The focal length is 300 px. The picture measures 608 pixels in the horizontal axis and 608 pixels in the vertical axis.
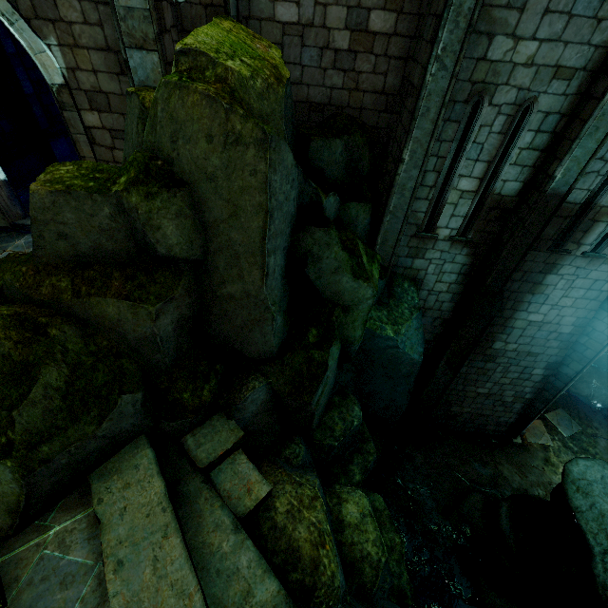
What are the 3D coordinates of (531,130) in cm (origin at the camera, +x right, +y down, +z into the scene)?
(460, -351, 615)

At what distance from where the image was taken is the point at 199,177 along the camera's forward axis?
4188 mm

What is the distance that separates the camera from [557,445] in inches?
517

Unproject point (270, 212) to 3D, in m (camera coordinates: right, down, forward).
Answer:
(-0.48, -1.29, 4.29)

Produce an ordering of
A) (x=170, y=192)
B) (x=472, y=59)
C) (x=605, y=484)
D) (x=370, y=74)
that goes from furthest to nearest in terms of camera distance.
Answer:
(x=605, y=484) > (x=370, y=74) > (x=472, y=59) > (x=170, y=192)

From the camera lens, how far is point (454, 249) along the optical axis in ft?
26.7

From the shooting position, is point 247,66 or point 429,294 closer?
point 247,66

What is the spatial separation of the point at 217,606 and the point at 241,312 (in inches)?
143

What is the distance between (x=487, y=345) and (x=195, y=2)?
1161 cm

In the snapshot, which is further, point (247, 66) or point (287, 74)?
point (287, 74)

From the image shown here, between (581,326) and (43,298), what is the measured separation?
13234 mm

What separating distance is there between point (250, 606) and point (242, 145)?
18.5 feet

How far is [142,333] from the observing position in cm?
436

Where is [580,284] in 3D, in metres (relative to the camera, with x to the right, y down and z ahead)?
(7.80, -0.55, 8.56)

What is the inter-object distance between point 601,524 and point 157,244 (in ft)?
34.6

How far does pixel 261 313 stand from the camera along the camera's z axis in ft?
16.1

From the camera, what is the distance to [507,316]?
9.42 metres

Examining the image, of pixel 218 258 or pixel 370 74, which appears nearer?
pixel 218 258

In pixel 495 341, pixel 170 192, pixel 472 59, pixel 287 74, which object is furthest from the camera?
pixel 495 341

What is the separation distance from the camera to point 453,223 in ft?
25.1

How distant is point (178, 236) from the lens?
4.27 meters

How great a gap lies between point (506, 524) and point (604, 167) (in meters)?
10.1

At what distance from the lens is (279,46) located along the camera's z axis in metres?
6.35
